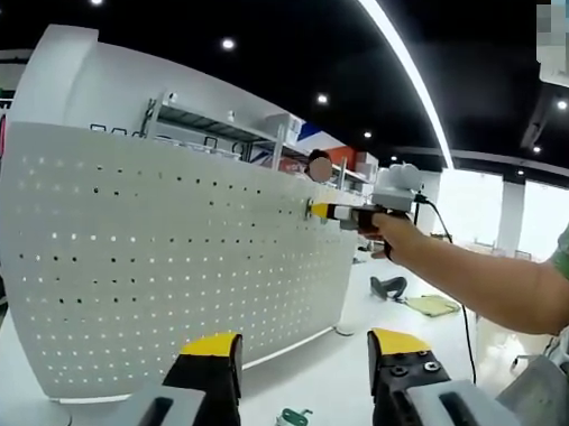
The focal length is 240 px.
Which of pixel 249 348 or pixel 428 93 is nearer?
pixel 249 348

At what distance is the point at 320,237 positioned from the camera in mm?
489

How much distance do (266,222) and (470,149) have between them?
5313 millimetres

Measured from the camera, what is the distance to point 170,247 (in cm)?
27.3

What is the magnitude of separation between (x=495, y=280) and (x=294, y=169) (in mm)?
3436

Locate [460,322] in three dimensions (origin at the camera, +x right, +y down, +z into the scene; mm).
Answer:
(653, 405, 634)

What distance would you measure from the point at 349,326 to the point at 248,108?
3170 millimetres

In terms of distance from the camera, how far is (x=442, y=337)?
53.0 centimetres

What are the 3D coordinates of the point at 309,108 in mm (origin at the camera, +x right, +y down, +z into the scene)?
(414, -1868, 3917)

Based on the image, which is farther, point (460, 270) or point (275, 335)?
point (275, 335)

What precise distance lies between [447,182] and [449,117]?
2167 mm

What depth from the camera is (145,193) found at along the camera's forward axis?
0.795 ft

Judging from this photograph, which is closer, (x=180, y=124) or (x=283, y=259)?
(x=283, y=259)

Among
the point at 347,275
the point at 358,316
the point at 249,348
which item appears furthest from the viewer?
the point at 358,316

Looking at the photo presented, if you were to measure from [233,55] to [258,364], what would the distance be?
3242mm

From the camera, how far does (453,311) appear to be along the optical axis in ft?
2.404

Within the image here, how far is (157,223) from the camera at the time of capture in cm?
25.8

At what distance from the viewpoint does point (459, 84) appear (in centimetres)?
209.4

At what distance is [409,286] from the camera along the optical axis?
108.0 cm

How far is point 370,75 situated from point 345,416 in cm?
335.7

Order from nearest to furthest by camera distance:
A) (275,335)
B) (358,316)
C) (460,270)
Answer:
(460,270), (275,335), (358,316)

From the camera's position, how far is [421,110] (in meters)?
3.077

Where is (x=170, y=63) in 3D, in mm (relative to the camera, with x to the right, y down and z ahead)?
(-1393, -1790, 2178)
